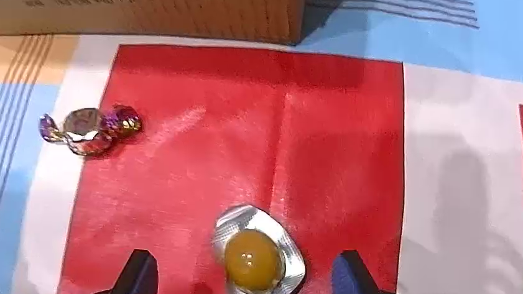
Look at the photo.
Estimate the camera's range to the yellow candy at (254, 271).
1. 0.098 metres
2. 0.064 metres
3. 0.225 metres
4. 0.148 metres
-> 4. 0.148 metres
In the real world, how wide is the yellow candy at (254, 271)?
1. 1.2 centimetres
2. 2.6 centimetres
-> 2. 2.6 centimetres
